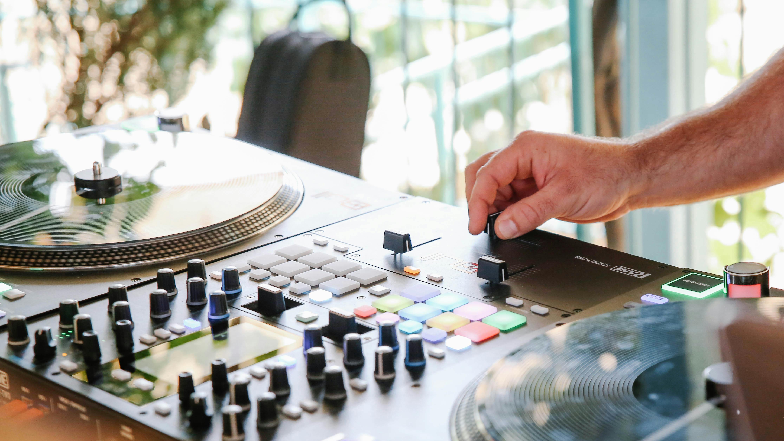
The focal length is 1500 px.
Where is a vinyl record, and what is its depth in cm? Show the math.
Pixel: (615, 422)
Opposite edges: (454, 422), (725, 425)
Size in the image = sqrt((725 - 454)**2 + (425 - 422)**2) = 271 px
Physical size ~ 10.5 cm
Depth = focal length * physical size / size in the image = 1500 * 10.5 / 271 = 58.1 cm
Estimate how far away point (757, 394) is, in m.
0.46
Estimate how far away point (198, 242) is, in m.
0.81
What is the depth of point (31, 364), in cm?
67.7
